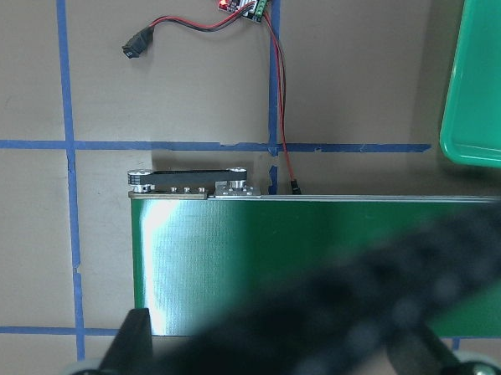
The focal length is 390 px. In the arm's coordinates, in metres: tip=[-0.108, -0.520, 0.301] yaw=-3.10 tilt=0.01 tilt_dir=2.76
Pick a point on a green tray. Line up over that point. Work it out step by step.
Green tray: pixel (470, 138)
Where the gripper would land: (248, 205)
Offset right in the picture ≈ 0.262 m
Offset up in the picture ≈ 0.062 m
Picture right, in the arm's axes = (cos(yaw), sin(yaw)) = (cos(-3.10), sin(-3.10)) = (-0.999, -0.042)
Picture up, in the arm's axes = (-sin(yaw), cos(yaw)) = (0.042, -0.999)
Move = offset right × picture right + offset up × picture up = 0.262 × (-0.999, -0.042) + 0.062 × (0.042, -0.999) = (-0.259, -0.073) m
Goal = tip + move = (-0.108, -0.520) + (-0.259, -0.073) = (-0.367, -0.593) m
Distance to move = √((-0.259)² + (-0.073)²) = 0.269 m
Lined up to begin with (within 0.02 m)? 0.269 ≥ 0.02, so no
